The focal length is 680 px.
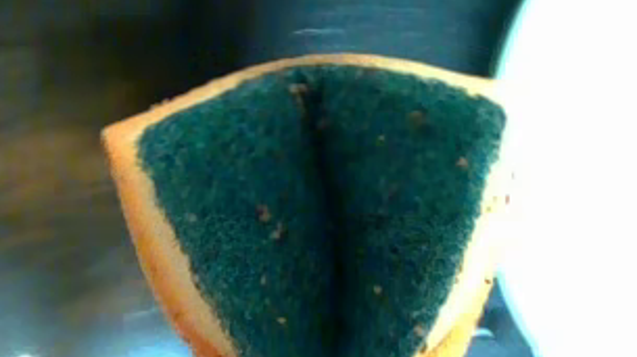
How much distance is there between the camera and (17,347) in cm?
17.8

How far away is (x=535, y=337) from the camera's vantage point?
0.228 metres

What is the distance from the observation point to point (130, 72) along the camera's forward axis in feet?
0.576

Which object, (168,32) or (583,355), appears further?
(583,355)

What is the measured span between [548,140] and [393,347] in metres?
0.155

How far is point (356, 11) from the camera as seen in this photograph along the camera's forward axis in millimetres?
191

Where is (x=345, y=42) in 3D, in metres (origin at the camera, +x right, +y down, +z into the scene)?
(0.008, -0.039, 0.192)

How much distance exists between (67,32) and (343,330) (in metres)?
0.123

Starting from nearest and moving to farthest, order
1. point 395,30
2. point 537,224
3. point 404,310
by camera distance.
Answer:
point 404,310, point 395,30, point 537,224

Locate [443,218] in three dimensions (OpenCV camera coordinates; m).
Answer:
(0.015, 0.005, 0.084)

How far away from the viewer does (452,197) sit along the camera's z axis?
0.279ft

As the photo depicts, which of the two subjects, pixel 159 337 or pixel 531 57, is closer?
pixel 159 337

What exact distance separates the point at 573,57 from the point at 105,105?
14.3 centimetres

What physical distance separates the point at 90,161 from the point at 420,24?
100 mm

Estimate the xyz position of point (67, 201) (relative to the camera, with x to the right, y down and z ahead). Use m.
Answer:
(-0.065, 0.006, 0.176)

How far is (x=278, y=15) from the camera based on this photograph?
0.184 metres

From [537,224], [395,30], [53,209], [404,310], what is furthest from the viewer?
[537,224]

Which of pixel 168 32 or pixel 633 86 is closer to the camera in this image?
pixel 168 32

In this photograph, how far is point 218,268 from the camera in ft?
0.272

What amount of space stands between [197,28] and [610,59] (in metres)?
0.132

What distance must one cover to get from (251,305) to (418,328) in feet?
0.065

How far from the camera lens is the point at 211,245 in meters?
0.084

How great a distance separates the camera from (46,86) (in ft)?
0.558
